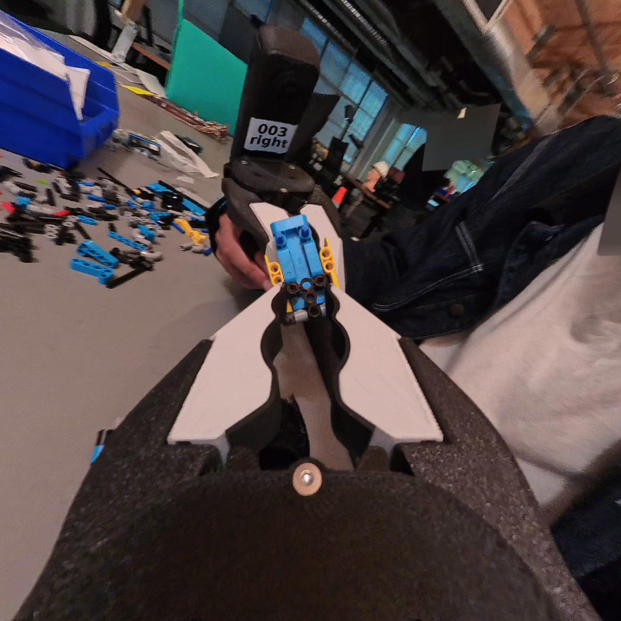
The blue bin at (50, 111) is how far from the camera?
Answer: About 287 mm.
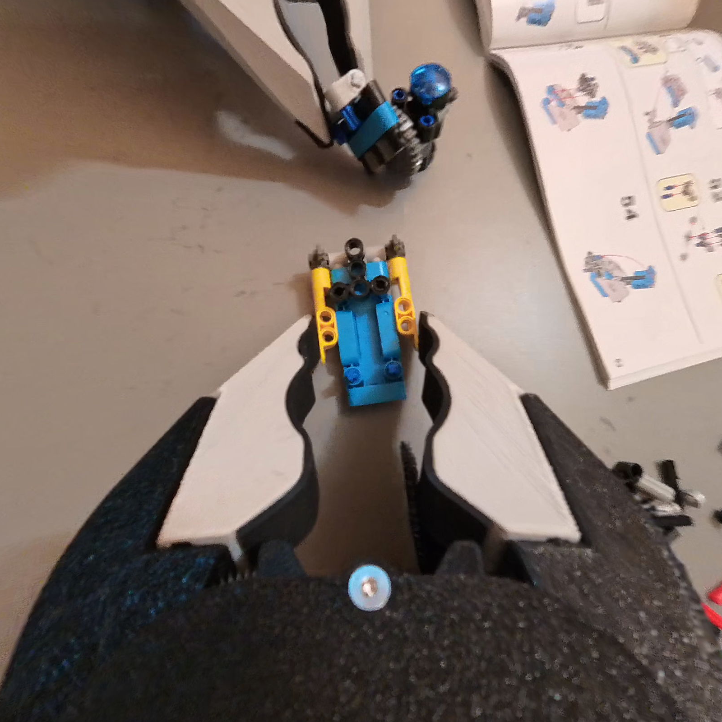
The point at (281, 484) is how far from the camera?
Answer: About 71 mm.
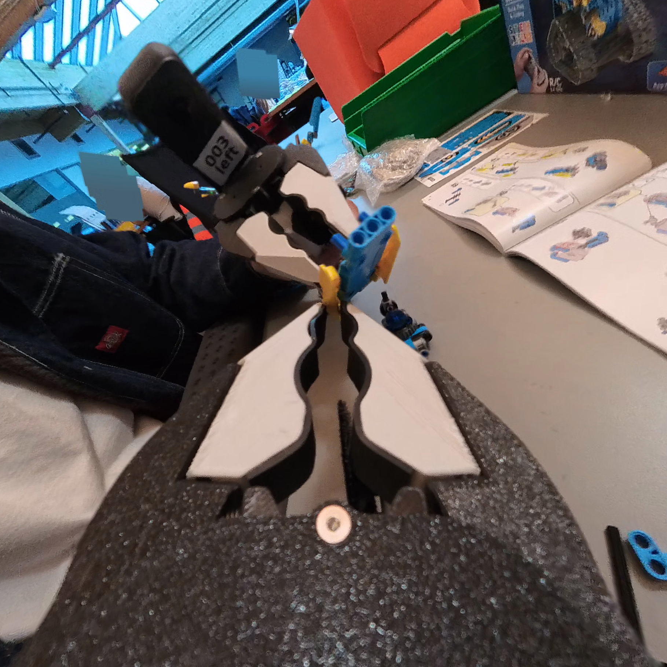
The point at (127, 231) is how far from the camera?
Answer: About 426 mm.
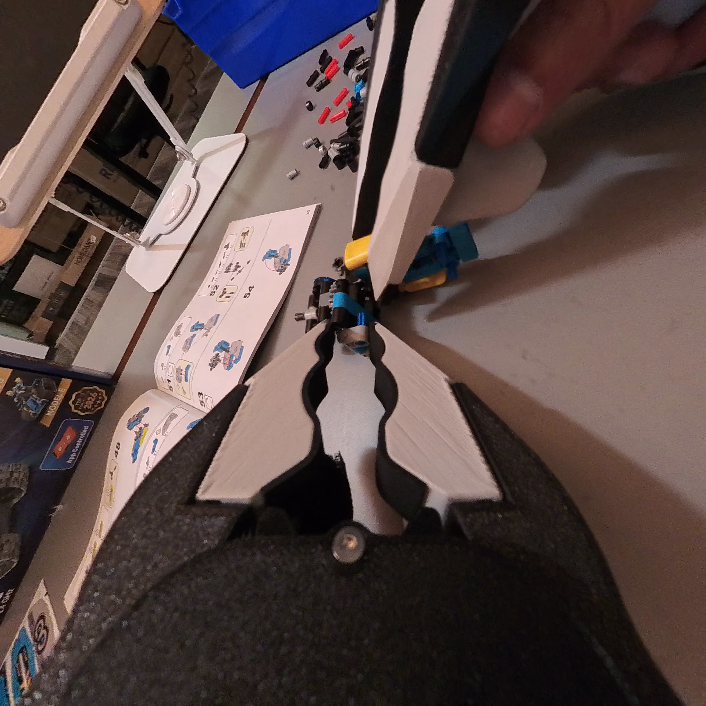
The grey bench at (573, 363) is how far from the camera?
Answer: About 118 mm.
